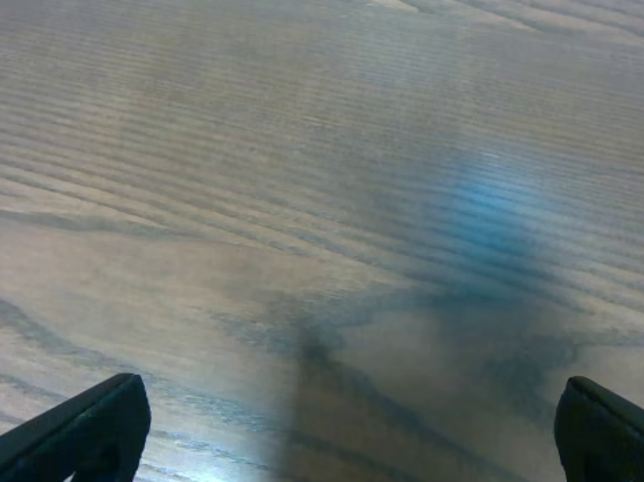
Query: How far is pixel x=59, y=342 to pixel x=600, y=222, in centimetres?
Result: 25.7
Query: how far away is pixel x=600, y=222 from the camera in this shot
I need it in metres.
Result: 0.212
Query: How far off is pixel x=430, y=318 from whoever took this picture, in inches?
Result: 7.7
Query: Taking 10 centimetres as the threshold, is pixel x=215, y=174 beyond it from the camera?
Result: Yes
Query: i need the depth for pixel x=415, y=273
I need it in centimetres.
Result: 20.6
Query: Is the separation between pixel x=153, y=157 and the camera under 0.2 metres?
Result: No
